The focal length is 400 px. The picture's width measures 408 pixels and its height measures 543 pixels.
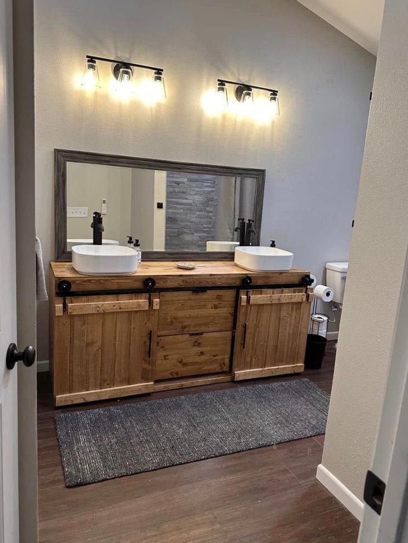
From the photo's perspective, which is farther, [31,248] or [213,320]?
[213,320]

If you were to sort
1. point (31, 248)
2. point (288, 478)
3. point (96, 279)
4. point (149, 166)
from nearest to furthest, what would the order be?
point (31, 248)
point (288, 478)
point (96, 279)
point (149, 166)

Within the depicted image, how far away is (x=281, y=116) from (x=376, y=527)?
3.31 metres

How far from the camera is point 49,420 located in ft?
7.98

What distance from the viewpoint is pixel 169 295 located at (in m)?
2.77

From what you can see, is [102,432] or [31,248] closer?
[31,248]

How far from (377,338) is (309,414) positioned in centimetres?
119

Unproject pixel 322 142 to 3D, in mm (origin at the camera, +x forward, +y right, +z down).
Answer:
(3608, 1076, -1179)

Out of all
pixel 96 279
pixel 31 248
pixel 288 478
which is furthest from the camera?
pixel 96 279

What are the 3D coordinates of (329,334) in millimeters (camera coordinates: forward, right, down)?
(4155, 1306, 657)

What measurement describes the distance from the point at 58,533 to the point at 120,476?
41cm

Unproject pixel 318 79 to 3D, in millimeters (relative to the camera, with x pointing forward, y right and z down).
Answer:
(3457, 1000, -1682)

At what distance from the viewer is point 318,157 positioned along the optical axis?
363 centimetres

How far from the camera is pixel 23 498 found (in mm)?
1227

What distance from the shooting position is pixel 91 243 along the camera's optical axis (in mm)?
2956

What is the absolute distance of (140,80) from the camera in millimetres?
2877

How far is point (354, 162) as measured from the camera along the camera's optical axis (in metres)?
3.81

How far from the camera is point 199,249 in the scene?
3.33 meters

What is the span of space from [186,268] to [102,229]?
2.23ft

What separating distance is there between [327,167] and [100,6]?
2284mm

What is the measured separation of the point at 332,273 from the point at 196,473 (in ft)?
8.04

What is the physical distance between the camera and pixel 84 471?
6.59 ft
